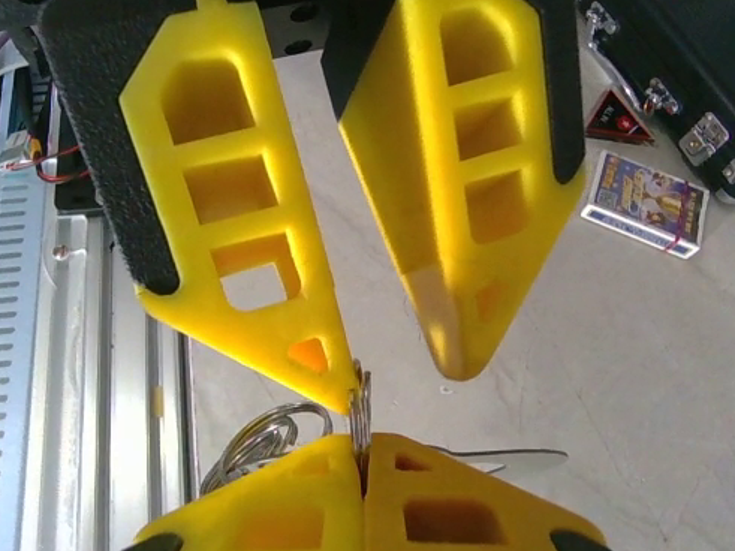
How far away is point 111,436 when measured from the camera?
0.357m

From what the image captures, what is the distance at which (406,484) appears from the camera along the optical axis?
7.6 centimetres

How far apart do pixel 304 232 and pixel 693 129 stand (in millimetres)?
486

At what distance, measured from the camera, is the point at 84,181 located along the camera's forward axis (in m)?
0.414

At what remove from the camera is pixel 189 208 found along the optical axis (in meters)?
0.076

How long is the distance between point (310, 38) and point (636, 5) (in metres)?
0.464

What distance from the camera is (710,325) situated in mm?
439

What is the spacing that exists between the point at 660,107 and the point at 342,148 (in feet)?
0.881

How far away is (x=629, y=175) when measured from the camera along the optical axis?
1.527 ft

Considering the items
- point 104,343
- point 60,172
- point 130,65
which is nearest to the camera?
point 130,65

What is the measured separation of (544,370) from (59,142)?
387mm

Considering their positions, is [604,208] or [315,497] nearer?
[315,497]

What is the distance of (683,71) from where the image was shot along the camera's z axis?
46.4 cm

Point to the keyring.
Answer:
(358, 403)

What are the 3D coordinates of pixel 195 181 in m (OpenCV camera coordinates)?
(-0.023, -0.013, 0.078)

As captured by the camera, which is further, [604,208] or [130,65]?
[604,208]

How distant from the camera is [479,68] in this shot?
9.1 cm

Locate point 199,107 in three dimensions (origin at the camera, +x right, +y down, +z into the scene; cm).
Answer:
(-2.3, -2.3, 7.9)
